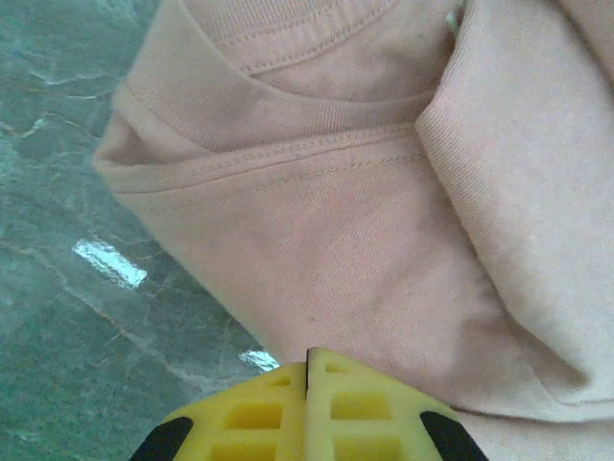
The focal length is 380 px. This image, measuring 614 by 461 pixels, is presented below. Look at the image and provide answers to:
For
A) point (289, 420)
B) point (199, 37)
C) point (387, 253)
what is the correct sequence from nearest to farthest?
point (289, 420)
point (199, 37)
point (387, 253)

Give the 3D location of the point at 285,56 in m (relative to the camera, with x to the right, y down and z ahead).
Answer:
(-0.004, -0.047, 0.100)

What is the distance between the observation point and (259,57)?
0.323 feet

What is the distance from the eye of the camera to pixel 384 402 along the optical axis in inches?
2.63

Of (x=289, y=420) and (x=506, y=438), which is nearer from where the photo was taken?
(x=289, y=420)

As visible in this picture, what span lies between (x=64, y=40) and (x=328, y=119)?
2.76 inches

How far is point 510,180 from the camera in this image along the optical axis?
0.101 m

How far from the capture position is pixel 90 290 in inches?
4.15

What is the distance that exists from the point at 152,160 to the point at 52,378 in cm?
7.1

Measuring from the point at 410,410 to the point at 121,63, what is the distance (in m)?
0.104

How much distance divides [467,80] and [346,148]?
3.5 cm

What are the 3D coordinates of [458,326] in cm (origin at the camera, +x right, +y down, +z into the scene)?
(4.8, 2.9, 11.4)

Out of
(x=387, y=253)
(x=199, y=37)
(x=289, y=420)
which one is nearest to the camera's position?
(x=289, y=420)

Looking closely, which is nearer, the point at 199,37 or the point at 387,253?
the point at 199,37

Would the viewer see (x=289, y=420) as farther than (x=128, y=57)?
No

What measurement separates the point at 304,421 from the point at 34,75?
0.103 metres

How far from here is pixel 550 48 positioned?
110mm

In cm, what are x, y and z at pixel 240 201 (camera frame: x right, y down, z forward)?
(-1.7, -0.8, 10.1)

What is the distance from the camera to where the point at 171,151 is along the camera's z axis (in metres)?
0.096

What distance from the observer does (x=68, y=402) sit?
4.33 inches

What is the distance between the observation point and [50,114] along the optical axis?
9.6cm

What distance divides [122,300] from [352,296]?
0.217 feet

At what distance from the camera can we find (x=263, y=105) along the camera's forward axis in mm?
100
